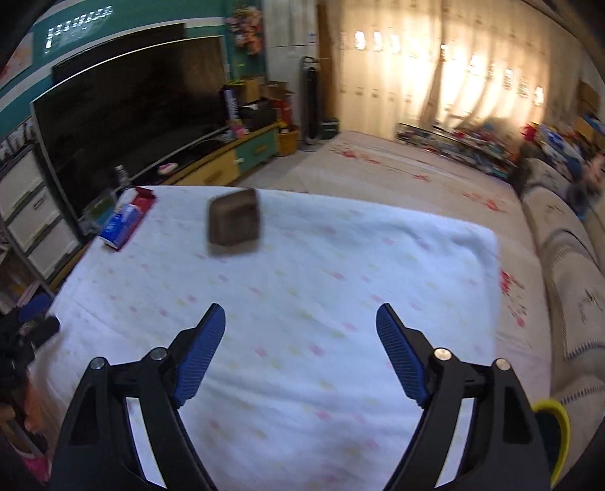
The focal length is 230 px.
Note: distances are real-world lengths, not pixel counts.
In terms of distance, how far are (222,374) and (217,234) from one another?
0.17m

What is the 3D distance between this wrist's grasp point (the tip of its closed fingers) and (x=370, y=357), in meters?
0.10

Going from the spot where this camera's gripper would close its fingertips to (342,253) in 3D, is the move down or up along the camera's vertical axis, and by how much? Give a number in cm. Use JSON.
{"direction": "up", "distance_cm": 3.0}

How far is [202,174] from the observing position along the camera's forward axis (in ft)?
4.46

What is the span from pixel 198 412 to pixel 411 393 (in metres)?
0.18

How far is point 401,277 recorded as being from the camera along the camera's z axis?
234 millimetres

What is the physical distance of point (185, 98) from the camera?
1265mm

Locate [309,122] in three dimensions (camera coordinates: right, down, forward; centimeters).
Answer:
(8.9, -122.3, 203.7)

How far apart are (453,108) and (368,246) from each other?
252.5cm

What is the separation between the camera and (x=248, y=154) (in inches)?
65.03

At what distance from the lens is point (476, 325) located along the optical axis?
18.5 cm

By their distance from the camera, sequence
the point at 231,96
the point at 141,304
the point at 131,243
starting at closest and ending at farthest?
the point at 141,304 < the point at 131,243 < the point at 231,96

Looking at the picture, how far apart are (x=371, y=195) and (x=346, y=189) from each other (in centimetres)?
15.6

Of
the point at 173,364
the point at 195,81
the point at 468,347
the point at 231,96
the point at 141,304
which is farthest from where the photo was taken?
the point at 231,96

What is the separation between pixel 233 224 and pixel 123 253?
193mm

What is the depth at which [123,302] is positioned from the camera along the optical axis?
224 millimetres

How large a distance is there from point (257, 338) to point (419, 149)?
7.261 ft

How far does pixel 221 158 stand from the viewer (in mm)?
1449

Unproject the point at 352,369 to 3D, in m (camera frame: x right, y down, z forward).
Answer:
(0.044, 0.104, 0.175)

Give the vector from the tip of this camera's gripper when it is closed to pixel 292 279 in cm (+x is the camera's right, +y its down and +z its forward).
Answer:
(-0.9, -0.2, 11.5)

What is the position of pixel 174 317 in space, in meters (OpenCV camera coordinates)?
(-0.134, 0.075, 0.213)

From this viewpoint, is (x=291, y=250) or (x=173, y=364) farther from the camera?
(x=291, y=250)

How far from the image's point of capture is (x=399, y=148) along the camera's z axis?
1807 millimetres

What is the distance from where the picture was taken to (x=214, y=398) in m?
0.16

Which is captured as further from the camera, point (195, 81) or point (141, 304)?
point (195, 81)

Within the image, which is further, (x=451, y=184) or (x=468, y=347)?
(x=451, y=184)

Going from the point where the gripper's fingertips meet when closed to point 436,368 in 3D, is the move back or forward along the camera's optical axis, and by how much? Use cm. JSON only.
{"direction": "back", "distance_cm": 6.8}
